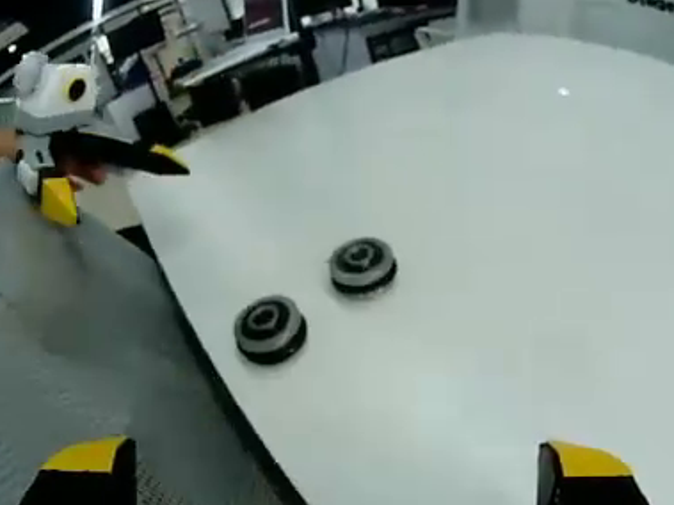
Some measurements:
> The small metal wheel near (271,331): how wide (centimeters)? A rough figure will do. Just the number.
4
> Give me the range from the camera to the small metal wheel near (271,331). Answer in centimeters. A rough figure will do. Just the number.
20
